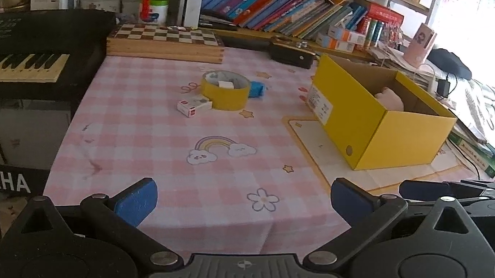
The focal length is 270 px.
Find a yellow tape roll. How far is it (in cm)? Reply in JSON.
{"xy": [224, 90], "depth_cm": 45.7}
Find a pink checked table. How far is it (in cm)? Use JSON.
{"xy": [188, 150], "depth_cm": 36.6}
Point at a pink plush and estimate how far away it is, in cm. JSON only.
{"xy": [390, 98], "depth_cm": 52.5}
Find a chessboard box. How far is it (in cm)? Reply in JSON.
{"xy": [164, 44], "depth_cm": 59.1}
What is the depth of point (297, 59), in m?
0.750
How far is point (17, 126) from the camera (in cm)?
79.4
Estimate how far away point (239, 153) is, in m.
0.386
